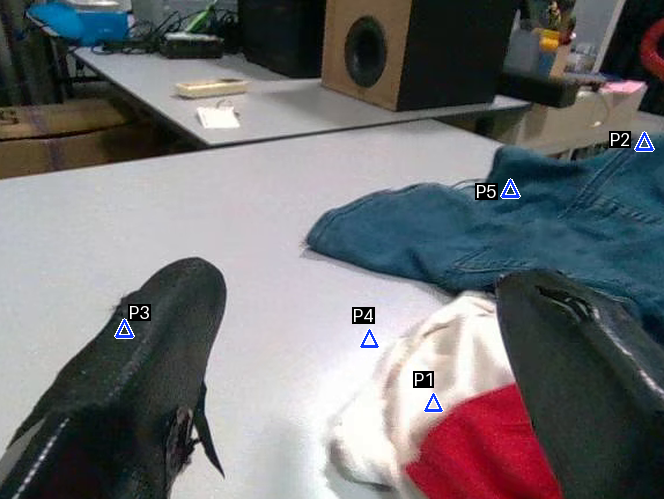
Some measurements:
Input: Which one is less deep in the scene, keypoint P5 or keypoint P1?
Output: Of keypoint P5 and keypoint P1, the shallower in depth is keypoint P1.
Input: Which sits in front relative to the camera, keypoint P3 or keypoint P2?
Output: Out of keypoint P3 and keypoint P2, closest to the camera is keypoint P3.
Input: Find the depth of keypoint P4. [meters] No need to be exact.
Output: Seen from the camera, keypoint P4 lies at a depth of 0.29 metres.
